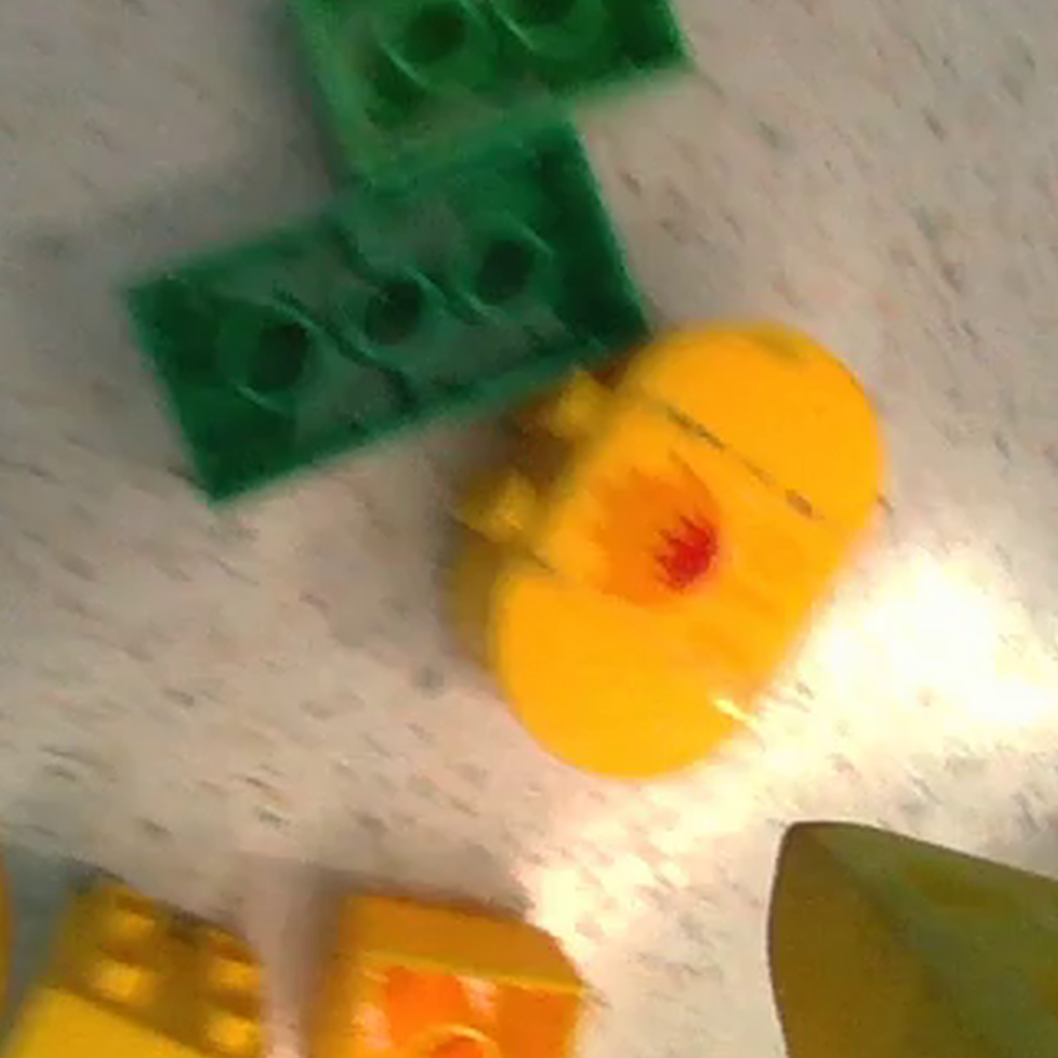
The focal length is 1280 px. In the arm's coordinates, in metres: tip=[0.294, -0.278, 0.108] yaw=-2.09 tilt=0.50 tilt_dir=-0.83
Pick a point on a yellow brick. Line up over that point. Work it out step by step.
Yellow brick: at (119, 1049)
Going straight down, the gripper lands at: (280, 655)
Gap right in the picture ≈ -0.022 m
Gap up in the picture ≈ -0.042 m
Picture right, in the arm's axes = (cos(yaw), sin(yaw)) = (cos(-2.09), sin(-2.09)) = (-0.496, -0.868)
Picture up, in the arm's axes = (-sin(yaw), cos(yaw)) = (0.868, -0.496)
Move = gap right × picture right + gap up × picture up = -0.022 × (-0.496, -0.868) + (-0.042) × (0.868, -0.496) = (-0.026, 0.040) m
Target = tip + move = (0.294, -0.278) + (-0.026, 0.040) = (0.268, -0.238) m
Distance to move = √((-0.026)² + 0.040²) = 0.048 m
Lined up before moving (within 0.02 m)? 0.048 ≥ 0.02, so no
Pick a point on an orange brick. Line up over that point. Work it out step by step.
Orange brick: at (448, 1043)
Going straight down, the gripper lands at: (280, 655)
Gap right in the picture ≈ 0.021 m
Gap up in the picture ≈ -0.049 m
Picture right, in the arm's axes = (cos(yaw), sin(yaw)) = (cos(-2.09), sin(-2.09)) = (-0.496, -0.868)
Picture up, in the arm's axes = (-sin(yaw), cos(yaw)) = (0.868, -0.496)
Move = gap right × picture right + gap up × picture up = 0.021 × (-0.496, -0.868) + (-0.049) × (0.868, -0.496) = (-0.053, 0.006) m
Target = tip + move = (0.294, -0.278) + (-0.053, 0.006) = (0.241, -0.272) m
Distance to move = √((-0.053)² + 0.006²) = 0.053 m
Lined up before moving (within 0.02 m)? 0.053 ≥ 0.02, so no
